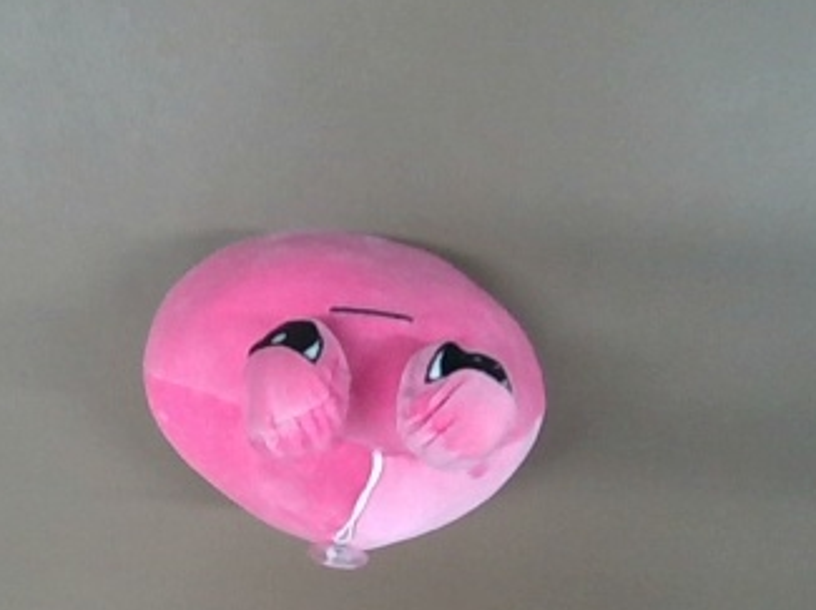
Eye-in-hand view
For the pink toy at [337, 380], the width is 17.0 cm.
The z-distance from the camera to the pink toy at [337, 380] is 37.0 cm.
